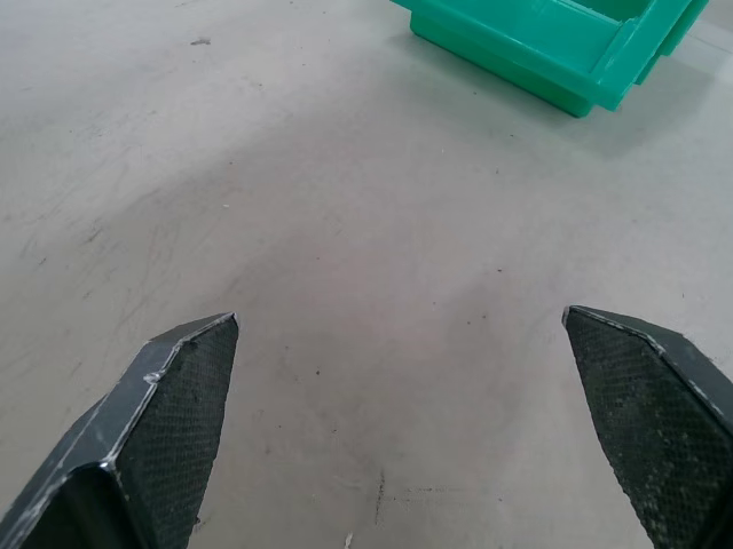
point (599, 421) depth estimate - 8.8 centimetres
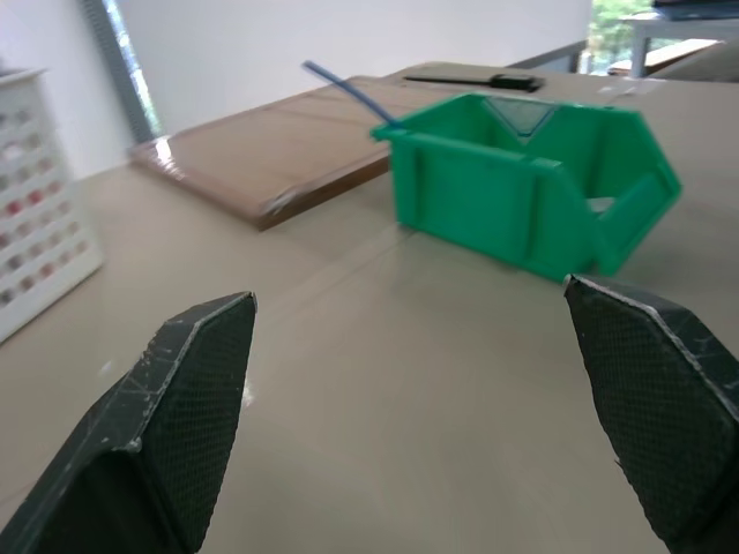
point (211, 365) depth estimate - 7.6 centimetres
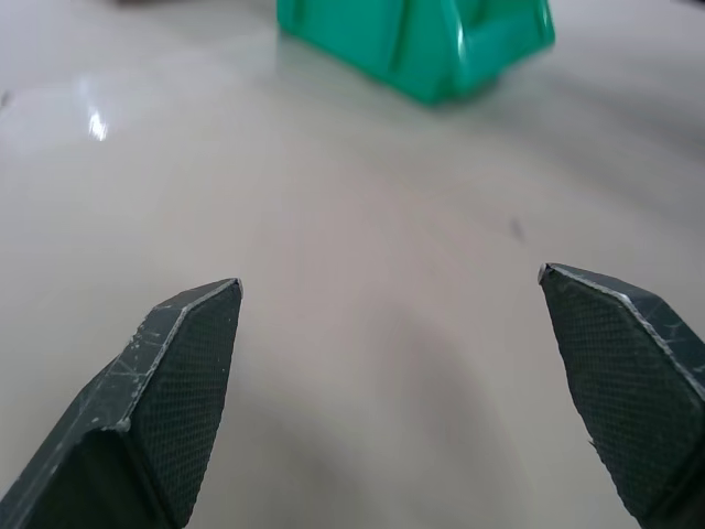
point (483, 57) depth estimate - 25.0 centimetres
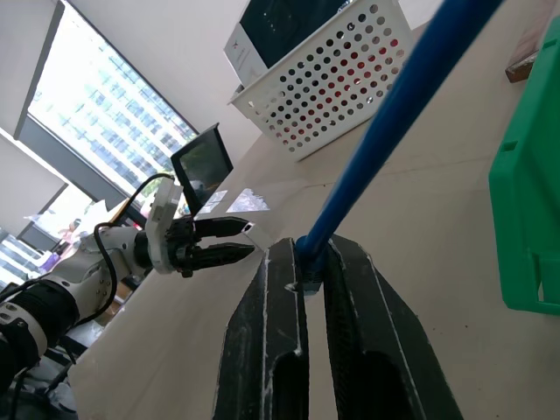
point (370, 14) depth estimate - 40.5 centimetres
